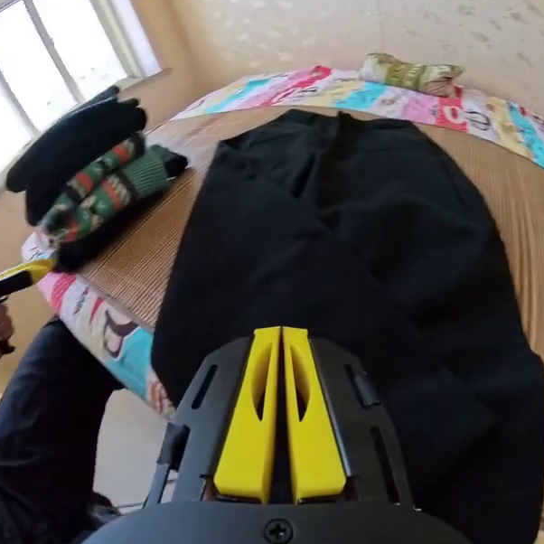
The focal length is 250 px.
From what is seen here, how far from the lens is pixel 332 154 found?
488 millimetres

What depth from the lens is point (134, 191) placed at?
1.648ft

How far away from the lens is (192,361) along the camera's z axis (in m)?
0.266

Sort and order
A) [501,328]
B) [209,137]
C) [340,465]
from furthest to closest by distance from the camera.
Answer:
[209,137] > [501,328] > [340,465]

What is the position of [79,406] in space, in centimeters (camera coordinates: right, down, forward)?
(-40.2, 24.3, 38.1)

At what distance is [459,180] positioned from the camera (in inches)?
15.07

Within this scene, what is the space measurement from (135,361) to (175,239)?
0.229 metres

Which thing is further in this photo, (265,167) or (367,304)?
(265,167)

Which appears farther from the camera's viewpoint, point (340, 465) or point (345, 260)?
point (345, 260)

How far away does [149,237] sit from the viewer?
0.476 metres

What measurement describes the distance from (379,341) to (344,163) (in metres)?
0.359

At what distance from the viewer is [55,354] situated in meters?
0.415

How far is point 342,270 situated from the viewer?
0.298 m

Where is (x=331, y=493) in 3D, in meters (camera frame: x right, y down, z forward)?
(0.015, 0.054, 0.046)

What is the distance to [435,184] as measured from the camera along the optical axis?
1.253 feet

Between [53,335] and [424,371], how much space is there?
0.691 m

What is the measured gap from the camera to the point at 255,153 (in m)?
0.583

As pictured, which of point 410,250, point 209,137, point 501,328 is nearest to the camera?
point 501,328

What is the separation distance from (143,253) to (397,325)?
0.432 meters

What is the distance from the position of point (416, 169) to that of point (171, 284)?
0.460 metres

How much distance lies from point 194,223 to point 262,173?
16.5cm

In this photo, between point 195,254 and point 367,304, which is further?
point 195,254

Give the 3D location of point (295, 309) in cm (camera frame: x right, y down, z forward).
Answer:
(2.7, 4.1, 28.1)
